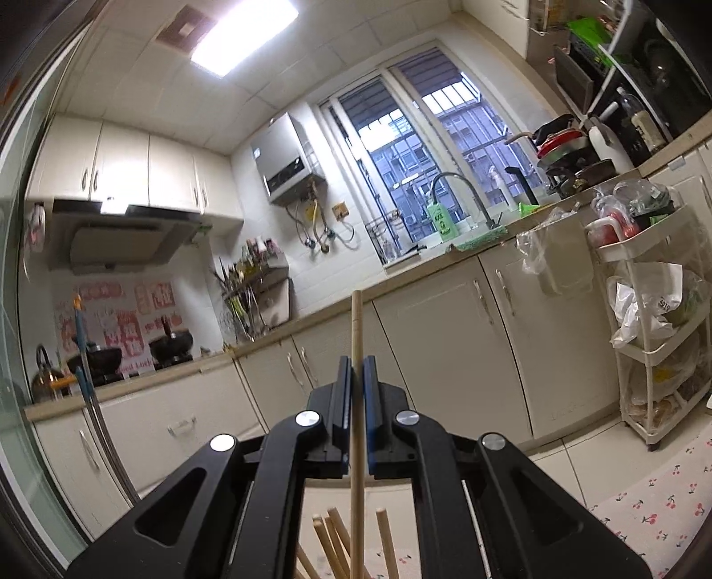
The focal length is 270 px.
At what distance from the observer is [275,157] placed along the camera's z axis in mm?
1469

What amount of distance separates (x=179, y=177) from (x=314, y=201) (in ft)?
3.047

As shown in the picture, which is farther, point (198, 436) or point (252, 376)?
point (252, 376)

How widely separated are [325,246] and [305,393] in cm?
85.6

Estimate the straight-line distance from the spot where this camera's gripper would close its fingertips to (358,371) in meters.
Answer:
0.007

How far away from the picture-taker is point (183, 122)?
1266 millimetres

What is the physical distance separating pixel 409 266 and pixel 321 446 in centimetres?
138.0

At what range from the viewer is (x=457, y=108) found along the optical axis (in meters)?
1.325

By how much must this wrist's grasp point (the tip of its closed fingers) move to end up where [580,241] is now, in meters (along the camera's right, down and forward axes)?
(0.576, -0.185, 0.397)

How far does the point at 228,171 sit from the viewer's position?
1814 millimetres

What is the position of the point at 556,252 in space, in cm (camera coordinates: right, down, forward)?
(50.4, -11.7, 55.7)

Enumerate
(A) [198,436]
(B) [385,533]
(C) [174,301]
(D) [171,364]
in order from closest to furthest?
(B) [385,533]
(A) [198,436]
(D) [171,364]
(C) [174,301]

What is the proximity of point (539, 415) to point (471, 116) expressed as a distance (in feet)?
5.319

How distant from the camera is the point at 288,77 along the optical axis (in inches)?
52.72

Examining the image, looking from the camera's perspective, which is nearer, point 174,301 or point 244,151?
point 174,301

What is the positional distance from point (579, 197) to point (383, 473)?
915mm

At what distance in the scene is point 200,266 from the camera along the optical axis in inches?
70.19

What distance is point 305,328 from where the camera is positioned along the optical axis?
1.021m

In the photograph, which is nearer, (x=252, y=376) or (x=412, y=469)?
(x=412, y=469)

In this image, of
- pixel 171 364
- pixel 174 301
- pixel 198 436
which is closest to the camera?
pixel 198 436

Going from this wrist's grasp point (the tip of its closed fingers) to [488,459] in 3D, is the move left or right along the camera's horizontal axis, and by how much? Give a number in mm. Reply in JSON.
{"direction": "right", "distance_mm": 36}

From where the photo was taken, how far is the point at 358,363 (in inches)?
4.97

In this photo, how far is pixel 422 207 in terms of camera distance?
1.444 metres

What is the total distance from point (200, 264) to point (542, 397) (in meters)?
2.159

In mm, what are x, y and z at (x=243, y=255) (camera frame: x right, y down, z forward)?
(-792, -293, 1757)

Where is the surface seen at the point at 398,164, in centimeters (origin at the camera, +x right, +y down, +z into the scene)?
(24.5, -80.6, 150.0)

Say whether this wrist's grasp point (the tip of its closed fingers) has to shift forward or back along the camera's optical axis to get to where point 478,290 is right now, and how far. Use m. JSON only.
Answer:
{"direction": "forward", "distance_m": 0.634}
